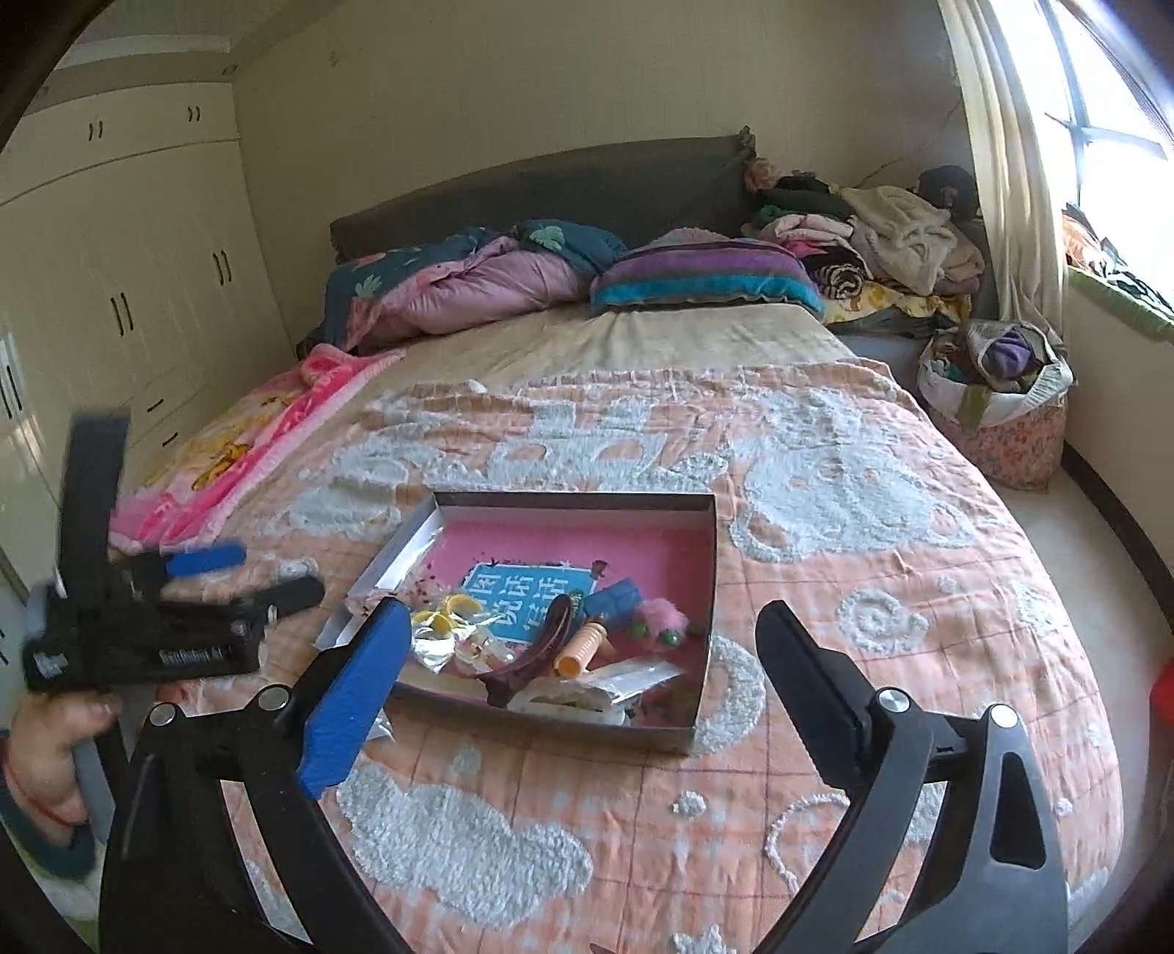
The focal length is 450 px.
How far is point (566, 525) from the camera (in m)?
0.443
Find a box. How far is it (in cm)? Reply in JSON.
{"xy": [658, 541], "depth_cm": 40.3}
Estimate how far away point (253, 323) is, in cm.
212.5
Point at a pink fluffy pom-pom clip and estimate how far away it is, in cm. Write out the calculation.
Pixel: (658, 621)
Edges: (634, 615), (686, 630)
Size in pixels = √((686 - 634)² + (630 - 615)²) = 54 px
True size ≈ 3.7 cm
Depth = focal length · true size / size in pixels = 450 · 3.7 / 54 = 30.8 cm
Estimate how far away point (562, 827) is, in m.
0.212
